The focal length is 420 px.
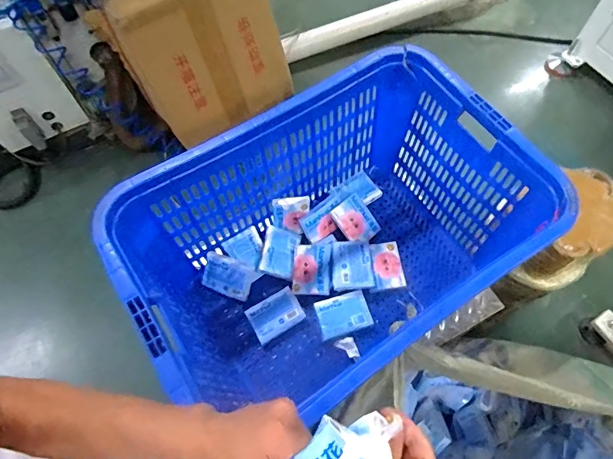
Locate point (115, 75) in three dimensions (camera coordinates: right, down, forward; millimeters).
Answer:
(-864, -698, 1949)

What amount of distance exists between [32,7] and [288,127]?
1.449 meters

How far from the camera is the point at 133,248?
810 millimetres

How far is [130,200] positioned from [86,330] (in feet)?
5.415

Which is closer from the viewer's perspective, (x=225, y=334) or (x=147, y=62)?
(x=225, y=334)

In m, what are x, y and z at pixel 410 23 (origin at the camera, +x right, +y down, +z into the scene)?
(0.638, -1.259, 2.528)

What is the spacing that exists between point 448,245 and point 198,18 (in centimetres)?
138.4

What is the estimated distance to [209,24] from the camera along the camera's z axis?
5.872ft

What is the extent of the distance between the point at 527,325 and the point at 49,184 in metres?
2.443

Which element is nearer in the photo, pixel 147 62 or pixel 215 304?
pixel 215 304

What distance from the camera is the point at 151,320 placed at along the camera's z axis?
64.9cm

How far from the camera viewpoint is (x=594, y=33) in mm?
2269

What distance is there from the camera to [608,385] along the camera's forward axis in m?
0.709

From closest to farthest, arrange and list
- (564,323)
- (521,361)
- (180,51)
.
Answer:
(521,361) < (180,51) < (564,323)

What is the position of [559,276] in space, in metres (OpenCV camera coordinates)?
(0.655, 0.123, 1.049)

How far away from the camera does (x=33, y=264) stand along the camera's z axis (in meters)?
2.205

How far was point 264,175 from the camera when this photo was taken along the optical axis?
37.37 inches

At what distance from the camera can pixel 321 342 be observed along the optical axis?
0.984 meters

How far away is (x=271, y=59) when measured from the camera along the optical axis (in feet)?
6.523

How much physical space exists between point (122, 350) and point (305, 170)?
5.102ft

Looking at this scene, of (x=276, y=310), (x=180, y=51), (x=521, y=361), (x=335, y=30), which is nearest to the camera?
(x=521, y=361)

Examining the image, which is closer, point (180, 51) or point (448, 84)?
point (448, 84)

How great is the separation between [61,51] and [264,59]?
2.819ft
